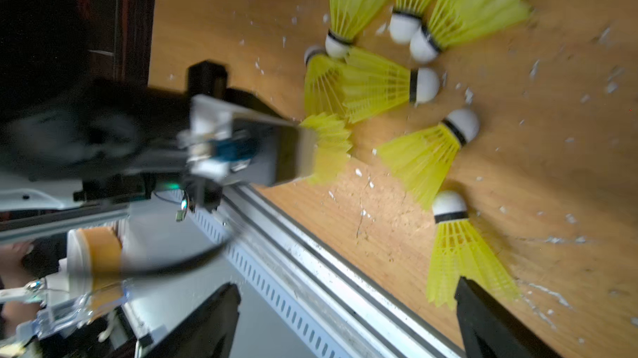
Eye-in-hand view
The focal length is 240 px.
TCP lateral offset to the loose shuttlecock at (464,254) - 9.5 centimeters right
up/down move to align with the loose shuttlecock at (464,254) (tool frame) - 5.2 centimeters down
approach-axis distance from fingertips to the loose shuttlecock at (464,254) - 7.0 centimeters
